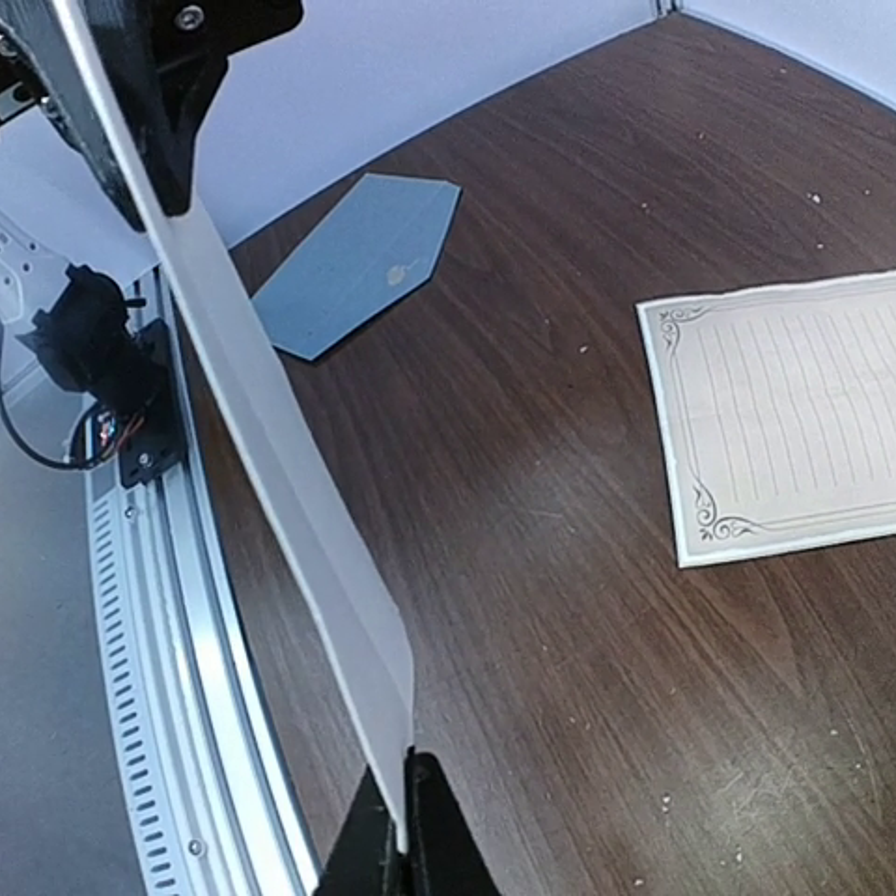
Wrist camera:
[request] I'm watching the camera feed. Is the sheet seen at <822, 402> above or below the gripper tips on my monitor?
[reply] Above
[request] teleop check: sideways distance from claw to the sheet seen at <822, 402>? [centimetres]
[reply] Right: 25.3 centimetres
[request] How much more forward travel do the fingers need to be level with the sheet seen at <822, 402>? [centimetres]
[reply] 23.8 centimetres
